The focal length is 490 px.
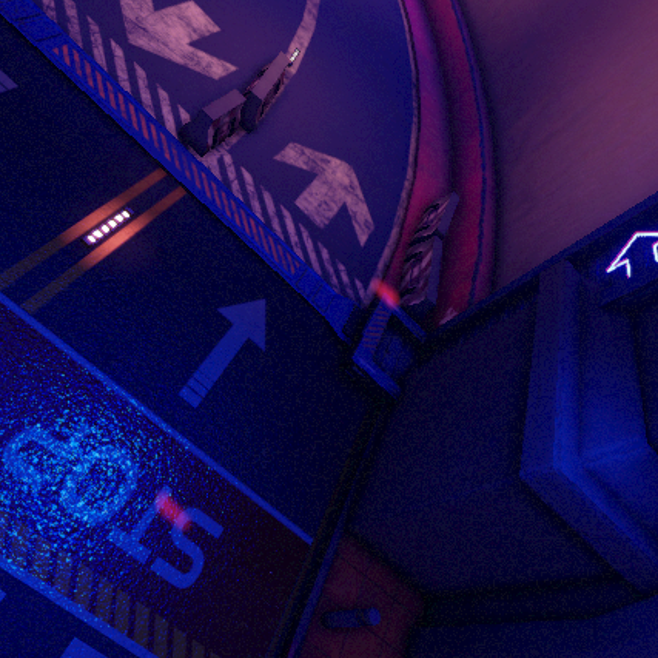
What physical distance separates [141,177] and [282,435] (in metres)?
5.37

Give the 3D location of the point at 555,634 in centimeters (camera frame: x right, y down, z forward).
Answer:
(286, 389, 605)

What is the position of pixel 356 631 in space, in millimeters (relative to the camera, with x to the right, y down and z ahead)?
(423, 4668, 7135)

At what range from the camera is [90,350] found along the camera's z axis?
272 inches

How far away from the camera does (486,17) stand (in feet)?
75.2

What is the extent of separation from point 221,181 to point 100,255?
11.8 feet

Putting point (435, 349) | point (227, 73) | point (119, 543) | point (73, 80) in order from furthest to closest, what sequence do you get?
point (227, 73), point (435, 349), point (73, 80), point (119, 543)

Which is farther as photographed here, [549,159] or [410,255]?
[549,159]

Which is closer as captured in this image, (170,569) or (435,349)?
(170,569)

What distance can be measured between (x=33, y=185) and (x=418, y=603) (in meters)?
9.31

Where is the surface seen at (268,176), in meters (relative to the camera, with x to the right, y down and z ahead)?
(-1.43, -3.41, 11.74)

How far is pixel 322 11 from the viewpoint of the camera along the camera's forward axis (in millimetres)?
18256

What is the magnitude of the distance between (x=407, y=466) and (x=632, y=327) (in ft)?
12.2

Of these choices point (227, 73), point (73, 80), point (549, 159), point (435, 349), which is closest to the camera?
point (73, 80)

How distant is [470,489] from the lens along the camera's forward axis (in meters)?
6.35

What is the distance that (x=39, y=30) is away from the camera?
9307mm

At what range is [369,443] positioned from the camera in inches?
366

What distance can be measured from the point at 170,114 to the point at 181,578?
29.6 ft

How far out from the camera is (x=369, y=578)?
25.4ft

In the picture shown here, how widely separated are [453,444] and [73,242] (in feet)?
21.7

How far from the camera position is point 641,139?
12.1 metres

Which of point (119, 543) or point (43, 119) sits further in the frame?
point (43, 119)

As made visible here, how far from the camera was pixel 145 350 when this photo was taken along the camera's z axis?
24.6 ft
